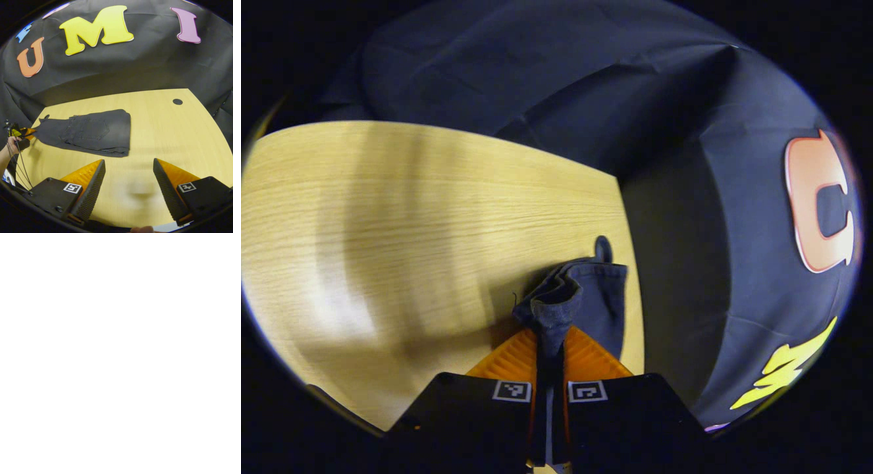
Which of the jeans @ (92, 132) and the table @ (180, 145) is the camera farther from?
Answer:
The jeans is further away.
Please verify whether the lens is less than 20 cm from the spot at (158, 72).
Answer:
no
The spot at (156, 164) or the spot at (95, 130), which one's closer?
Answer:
That's the spot at (156, 164).
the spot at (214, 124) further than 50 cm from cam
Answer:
no
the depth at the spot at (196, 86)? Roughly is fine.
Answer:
I'd estimate 42 cm.
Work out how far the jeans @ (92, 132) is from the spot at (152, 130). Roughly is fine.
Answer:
It comes to 20 cm.
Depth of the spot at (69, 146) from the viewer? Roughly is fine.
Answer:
I'd say 36 cm.
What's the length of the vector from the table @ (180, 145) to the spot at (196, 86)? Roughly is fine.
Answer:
roughly 41 cm
